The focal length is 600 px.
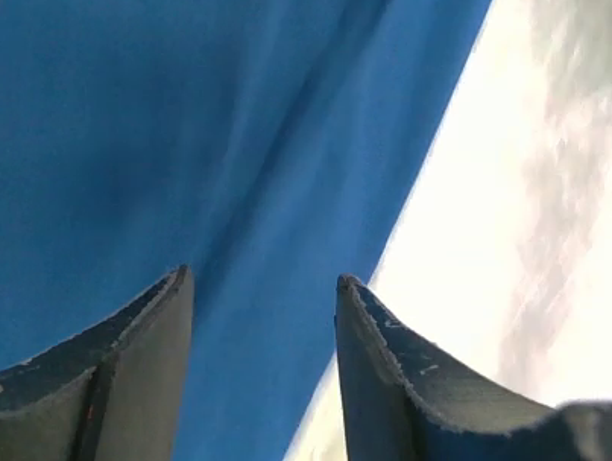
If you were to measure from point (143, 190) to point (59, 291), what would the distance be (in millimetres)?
48

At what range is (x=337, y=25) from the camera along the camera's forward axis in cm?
25.2

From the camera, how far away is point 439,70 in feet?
1.01

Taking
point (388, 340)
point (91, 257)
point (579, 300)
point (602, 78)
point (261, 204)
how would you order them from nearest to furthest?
point (388, 340) → point (91, 257) → point (261, 204) → point (602, 78) → point (579, 300)

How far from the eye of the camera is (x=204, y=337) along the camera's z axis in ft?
0.87

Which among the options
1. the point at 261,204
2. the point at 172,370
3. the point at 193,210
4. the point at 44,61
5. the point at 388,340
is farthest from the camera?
the point at 261,204

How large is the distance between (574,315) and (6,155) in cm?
48.0

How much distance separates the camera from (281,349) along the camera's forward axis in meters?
0.30

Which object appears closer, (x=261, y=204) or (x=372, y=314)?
(x=372, y=314)

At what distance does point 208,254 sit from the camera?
0.840 ft

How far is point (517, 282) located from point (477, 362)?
66 mm

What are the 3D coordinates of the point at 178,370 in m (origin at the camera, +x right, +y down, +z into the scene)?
(-0.029, 0.032, 0.134)

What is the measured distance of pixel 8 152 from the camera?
0.627 feet

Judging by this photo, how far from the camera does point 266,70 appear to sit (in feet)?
0.78

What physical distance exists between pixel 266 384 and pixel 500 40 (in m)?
0.23

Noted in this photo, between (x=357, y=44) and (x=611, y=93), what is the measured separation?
0.873 ft

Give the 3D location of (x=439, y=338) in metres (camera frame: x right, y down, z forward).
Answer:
(0.089, 0.072, 0.401)

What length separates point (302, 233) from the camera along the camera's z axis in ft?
0.93

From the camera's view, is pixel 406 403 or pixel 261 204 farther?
pixel 261 204

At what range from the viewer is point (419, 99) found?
307mm

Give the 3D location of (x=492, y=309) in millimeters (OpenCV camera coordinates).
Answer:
(134, 56, 432)

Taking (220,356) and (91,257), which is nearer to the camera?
(91,257)

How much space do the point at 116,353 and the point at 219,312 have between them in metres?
0.18
